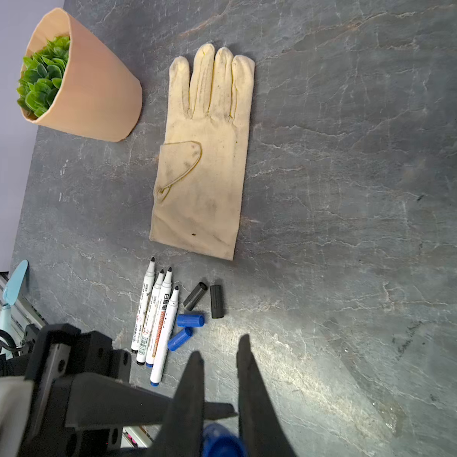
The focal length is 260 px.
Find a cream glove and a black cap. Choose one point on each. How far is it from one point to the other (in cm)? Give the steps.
Cream glove: pixel (198, 186), depth: about 32.5 cm
Black cap: pixel (200, 288), depth: about 30.2 cm
Difference in the image plane: about 11.5 cm
Depth difference = 32.5 - 30.2 = 2.3 cm
Straight-line distance = sqrt(difference in the image plane^2 + depth difference^2) = sqrt(11.5^2 + 2.3^2) = 11.7 cm
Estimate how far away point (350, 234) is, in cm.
23.4
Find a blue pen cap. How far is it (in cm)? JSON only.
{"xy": [180, 338], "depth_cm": 31.1}
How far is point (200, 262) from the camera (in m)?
0.319
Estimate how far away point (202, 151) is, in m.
0.326
